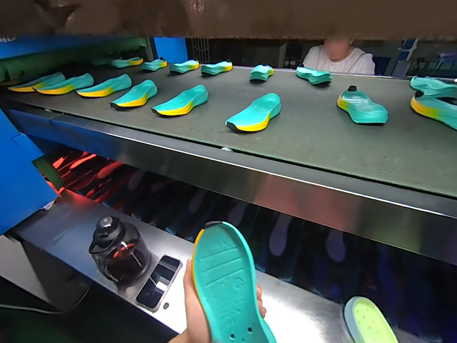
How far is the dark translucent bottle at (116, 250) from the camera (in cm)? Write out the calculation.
Opposite edges: (101, 218), (136, 280)
Physical size ≈ 21.3 cm
Size in pixels = sqrt((136 - 101)^2 + (280 - 218)^2) = 71 px
Focal length ≈ 200 px
Depth = focal length * physical size / size in pixels = 200 * 21.3 / 71 = 60.0 cm
